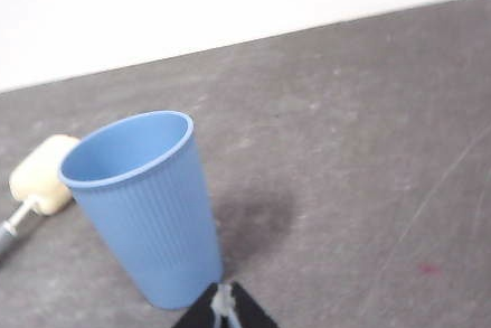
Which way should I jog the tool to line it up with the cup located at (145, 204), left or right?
Left!

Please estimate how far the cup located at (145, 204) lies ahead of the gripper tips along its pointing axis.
Around 132 mm forward.

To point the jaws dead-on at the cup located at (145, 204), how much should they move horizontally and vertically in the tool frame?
It's 41 mm left and 27 mm down.

